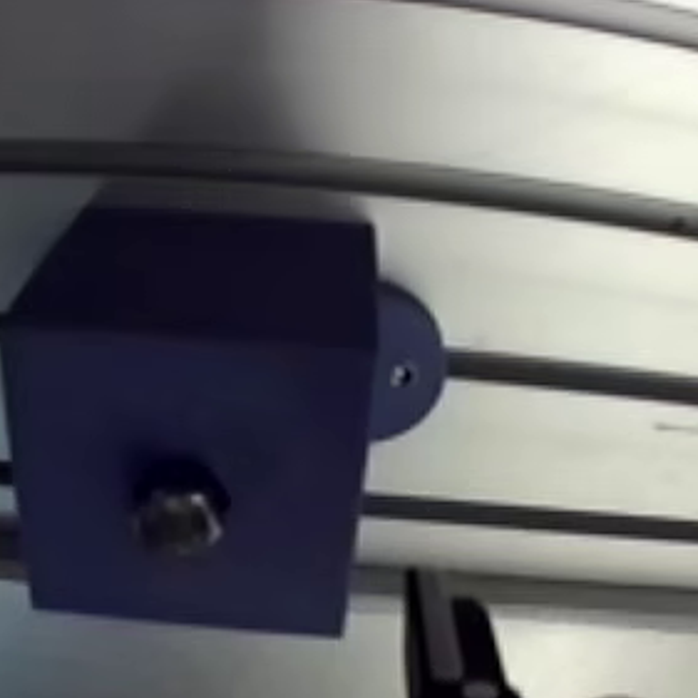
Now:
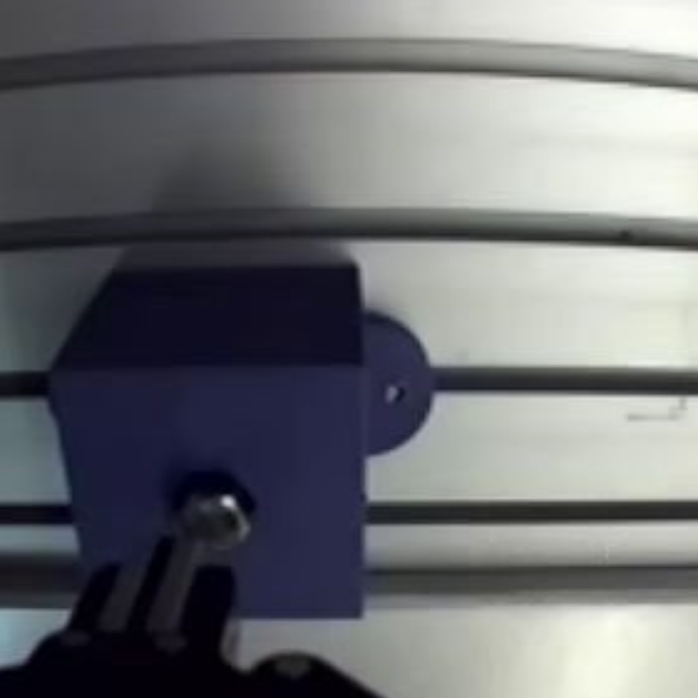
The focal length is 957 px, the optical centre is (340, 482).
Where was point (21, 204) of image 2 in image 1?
out of view
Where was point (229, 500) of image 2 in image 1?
[200, 497]
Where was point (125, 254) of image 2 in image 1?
[105, 187]
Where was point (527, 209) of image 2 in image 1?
[575, 182]
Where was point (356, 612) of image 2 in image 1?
[336, 630]
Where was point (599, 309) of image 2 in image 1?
[641, 303]
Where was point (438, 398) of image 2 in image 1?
[449, 384]
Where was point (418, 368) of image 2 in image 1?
[430, 349]
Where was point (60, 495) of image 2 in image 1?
[4, 454]
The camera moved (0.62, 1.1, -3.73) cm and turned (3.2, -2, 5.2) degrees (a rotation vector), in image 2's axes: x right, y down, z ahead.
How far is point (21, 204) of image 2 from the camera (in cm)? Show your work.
Same point in image 1: out of view, so can't triangulate
Depth ≈ 26.2 cm
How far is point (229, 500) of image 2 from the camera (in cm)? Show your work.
Same point in image 1: (200, 497)
Lens distortion: small
With the camera's turn undone = (200, 497) rotated by (-3.2, 2, -5.2) degrees = (238, 561)
Disparity in y = 561 - 500 = 61 px
Pixels from centre = 561 - 482 = 79 px
Depth = (focal length * move down - pixels from centre * move ahead) / disparity = (957 * 1.1 - 79 * (-3.73)) / 61 = (1052.7 - (-294.67)) / 61 = 1347.37 / 61 = 22.1 cm
